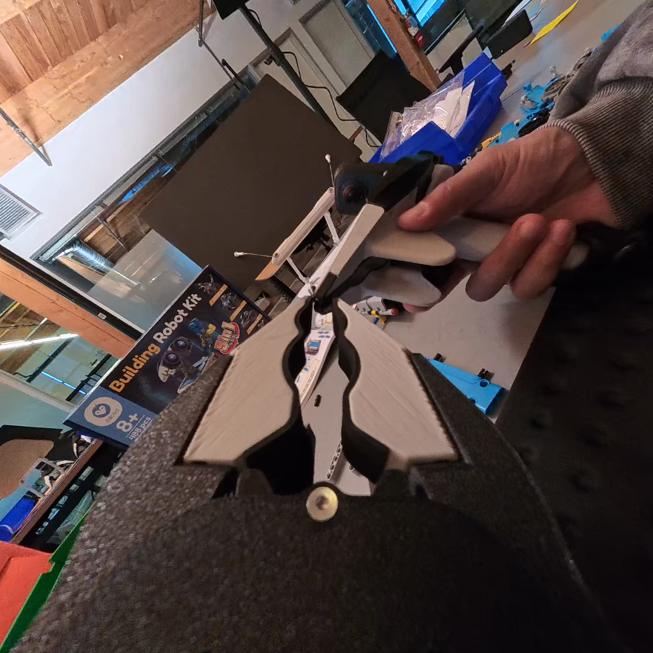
How far into the scene is the surface at (79, 280), counting from the camera?
[A] 11.8 feet
[B] 6.4 feet
A
Which is the far one, the surface at (436, 21) or the surface at (506, 200)?
[A] the surface at (436, 21)
[B] the surface at (506, 200)
A
Does the surface at (631, 279) appear deeper in the image than the surface at (75, 79)?
[A] Yes
[B] No
B
At what distance from the camera does the surface at (16, 172) appear?
[A] 18.5 feet
[B] 9.3 feet
B
